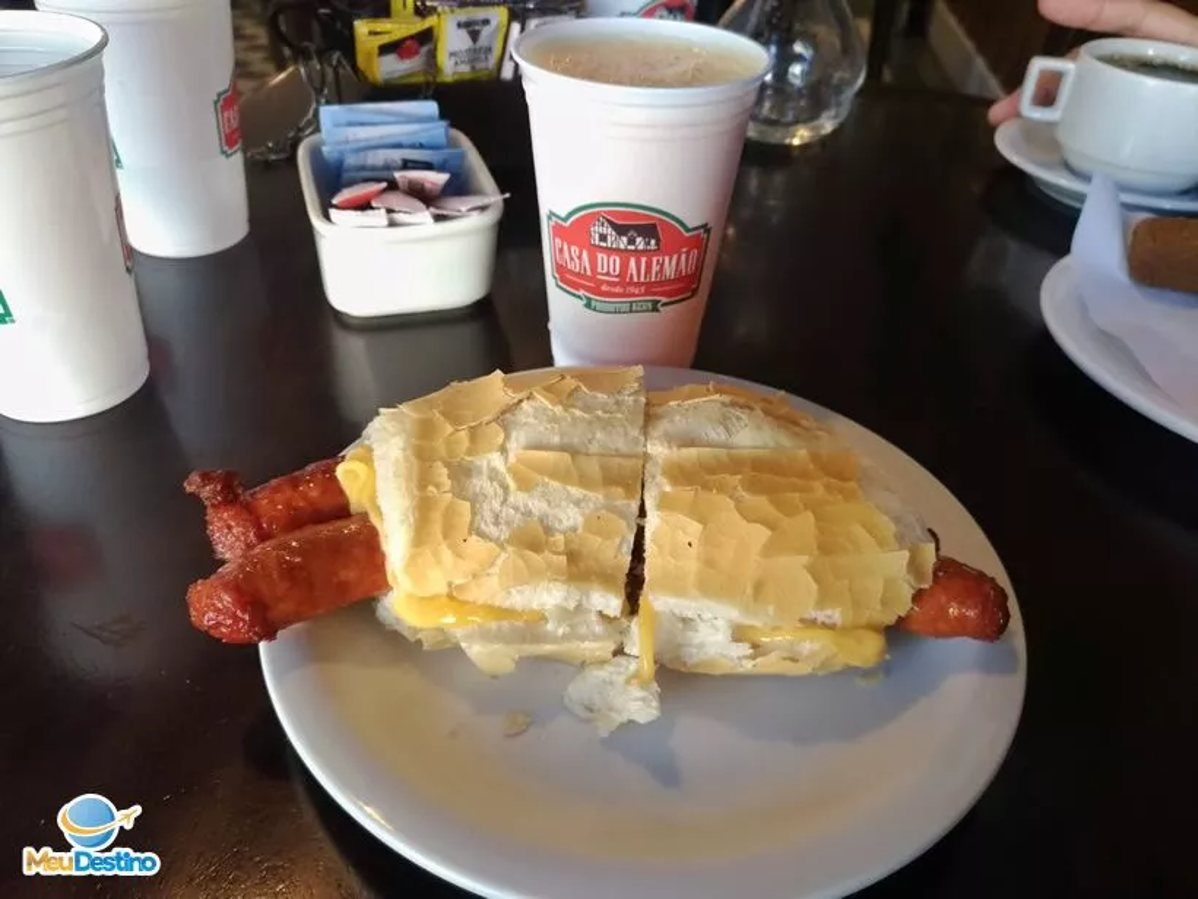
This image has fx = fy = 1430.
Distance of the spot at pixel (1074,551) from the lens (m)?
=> approx. 0.50 m
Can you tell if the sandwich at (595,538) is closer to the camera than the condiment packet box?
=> yes
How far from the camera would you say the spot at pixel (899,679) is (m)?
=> approx. 0.44 m
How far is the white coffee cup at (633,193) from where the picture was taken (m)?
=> approx. 0.48 m
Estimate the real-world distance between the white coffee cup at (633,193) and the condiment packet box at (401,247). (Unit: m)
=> approx. 0.12 m
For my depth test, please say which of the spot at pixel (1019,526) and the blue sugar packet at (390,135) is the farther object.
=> the blue sugar packet at (390,135)
